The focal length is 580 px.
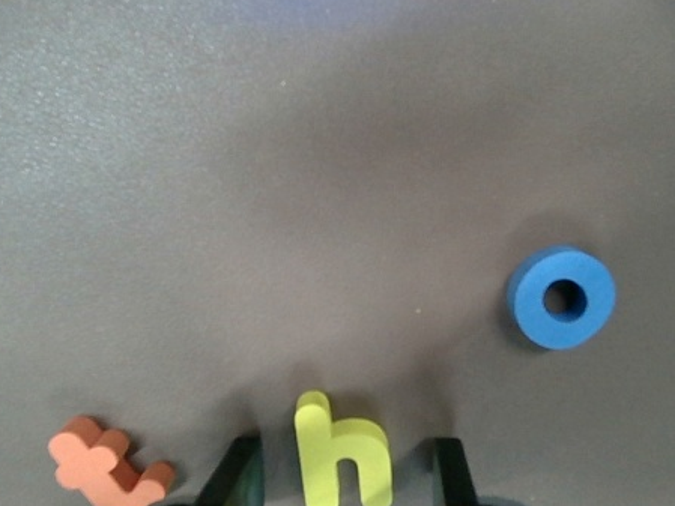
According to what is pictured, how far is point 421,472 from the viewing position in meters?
0.157

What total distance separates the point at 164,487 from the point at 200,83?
0.333 ft

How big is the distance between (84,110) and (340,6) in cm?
6.2

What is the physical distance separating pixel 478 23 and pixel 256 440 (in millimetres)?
117

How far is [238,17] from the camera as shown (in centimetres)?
13.0

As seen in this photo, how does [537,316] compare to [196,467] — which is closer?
[537,316]

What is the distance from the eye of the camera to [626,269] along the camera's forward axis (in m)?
0.141

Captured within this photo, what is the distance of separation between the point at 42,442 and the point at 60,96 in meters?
0.089

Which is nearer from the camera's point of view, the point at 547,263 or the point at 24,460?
the point at 547,263

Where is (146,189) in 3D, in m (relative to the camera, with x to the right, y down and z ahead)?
(-0.044, -0.015, 0.140)

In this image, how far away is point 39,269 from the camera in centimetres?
14.6

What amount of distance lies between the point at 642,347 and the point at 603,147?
0.054 meters

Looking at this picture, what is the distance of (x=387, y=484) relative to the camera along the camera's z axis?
15.1 centimetres

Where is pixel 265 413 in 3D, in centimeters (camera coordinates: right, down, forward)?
(-1.9, 4.2, 15.4)

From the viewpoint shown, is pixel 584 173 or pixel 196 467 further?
pixel 196 467

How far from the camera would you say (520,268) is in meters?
0.140

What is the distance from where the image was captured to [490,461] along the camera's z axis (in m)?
0.155

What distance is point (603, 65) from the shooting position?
0.423ft

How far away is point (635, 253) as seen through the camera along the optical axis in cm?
14.0

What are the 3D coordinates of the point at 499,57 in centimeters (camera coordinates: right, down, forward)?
(3.7, -4.4, 13.0)
